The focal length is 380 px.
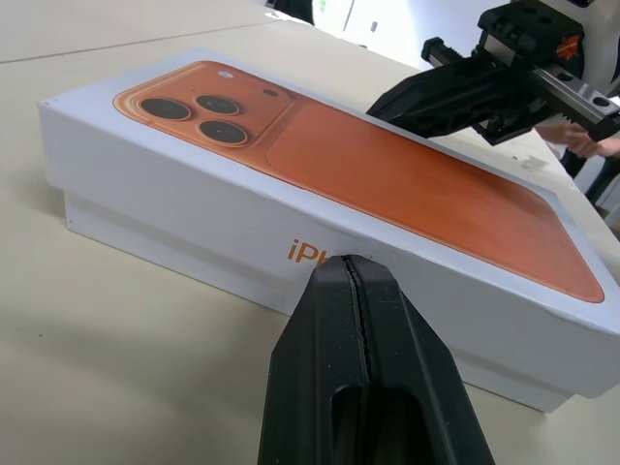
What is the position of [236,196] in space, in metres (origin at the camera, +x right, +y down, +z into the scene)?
(-0.019, -0.010, 0.100)

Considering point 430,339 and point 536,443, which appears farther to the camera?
point 536,443

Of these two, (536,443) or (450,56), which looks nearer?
(536,443)

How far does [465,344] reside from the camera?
0.366 feet

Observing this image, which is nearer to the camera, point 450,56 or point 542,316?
point 542,316

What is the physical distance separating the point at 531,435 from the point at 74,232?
6.41 inches

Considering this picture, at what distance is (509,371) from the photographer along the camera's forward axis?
0.117m

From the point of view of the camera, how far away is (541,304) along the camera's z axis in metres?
0.099

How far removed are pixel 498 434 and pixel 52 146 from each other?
15.7cm

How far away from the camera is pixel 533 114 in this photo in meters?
0.191

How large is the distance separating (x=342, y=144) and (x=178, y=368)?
0.091m

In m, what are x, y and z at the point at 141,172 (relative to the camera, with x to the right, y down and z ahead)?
(-0.046, -0.017, 0.103)

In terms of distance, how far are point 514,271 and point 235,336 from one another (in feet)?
0.271

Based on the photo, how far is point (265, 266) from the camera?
111 millimetres

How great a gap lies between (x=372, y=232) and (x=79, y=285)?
0.086 metres

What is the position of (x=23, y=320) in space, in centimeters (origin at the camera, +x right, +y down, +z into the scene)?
(-7.5, 2.3, 9.8)

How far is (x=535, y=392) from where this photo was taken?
121 mm

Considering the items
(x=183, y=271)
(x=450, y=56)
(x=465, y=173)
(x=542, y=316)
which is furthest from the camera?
(x=450, y=56)

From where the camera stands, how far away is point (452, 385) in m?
0.060

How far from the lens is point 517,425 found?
0.122m

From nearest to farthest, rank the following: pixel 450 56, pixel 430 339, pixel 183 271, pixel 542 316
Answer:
1. pixel 430 339
2. pixel 542 316
3. pixel 183 271
4. pixel 450 56

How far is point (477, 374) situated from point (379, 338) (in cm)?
7.8

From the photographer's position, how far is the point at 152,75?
0.136 metres
